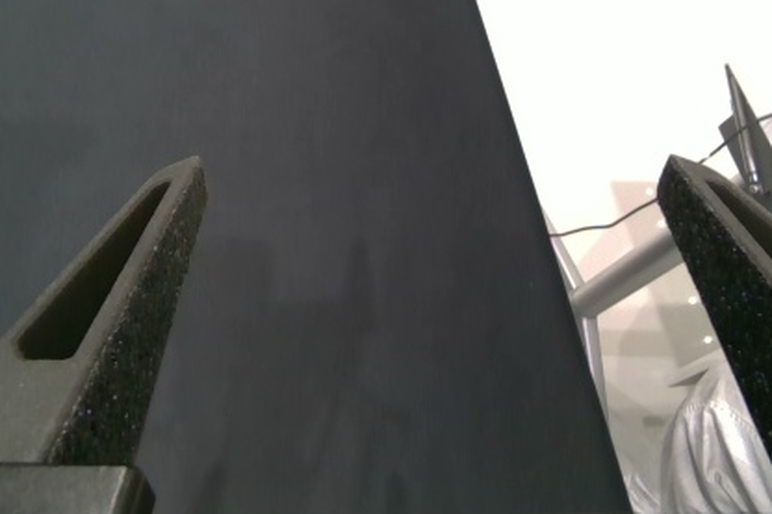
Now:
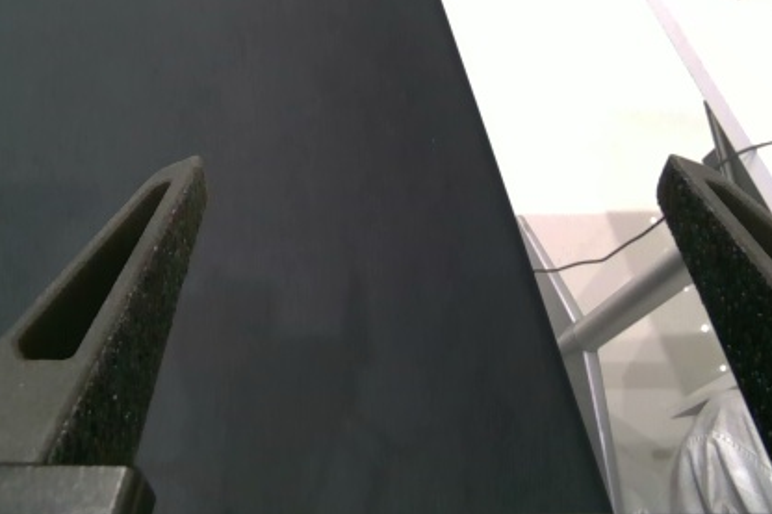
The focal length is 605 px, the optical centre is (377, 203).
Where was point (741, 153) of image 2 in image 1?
[762, 119]
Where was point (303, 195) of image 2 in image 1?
[311, 145]
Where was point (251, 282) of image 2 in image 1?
[255, 234]
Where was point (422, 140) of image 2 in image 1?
[436, 92]
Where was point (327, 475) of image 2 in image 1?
[332, 434]
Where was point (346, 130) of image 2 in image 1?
[357, 79]
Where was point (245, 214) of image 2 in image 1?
[251, 162]
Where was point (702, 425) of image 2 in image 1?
[700, 394]
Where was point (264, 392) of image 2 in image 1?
[268, 347]
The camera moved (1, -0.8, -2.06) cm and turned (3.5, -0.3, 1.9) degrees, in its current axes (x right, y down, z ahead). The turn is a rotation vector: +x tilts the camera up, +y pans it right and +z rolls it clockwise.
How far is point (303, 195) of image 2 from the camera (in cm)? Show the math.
Match in image 1: (311, 145)
Lens distortion: small
With the camera's turn undone = (311, 145) rotated by (-3.5, 0.3, -1.9) degrees = (313, 184)
Disparity in y = 184 - 195 = -11 px
Pixels from centre = 184 - 203 = -19 px
Depth = (focal length * move down - pixels from centre * move ahead) / disparity = (605 * (-0.8) - (-19) * (-2.06)) / (-11) = (-484 - 39.14) / (-11) = -523.14 / (-11) = 47.6 cm
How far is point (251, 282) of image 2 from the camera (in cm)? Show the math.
Match in image 1: (255, 234)
Lens distortion: small
With the camera's turn undone = (255, 234) rotated by (-3.5, 0.3, -1.9) degrees = (259, 275)
Disparity in x = 259 - 251 = 8 px, too small to triangulate
Estimated depth ≈ 41.9 cm
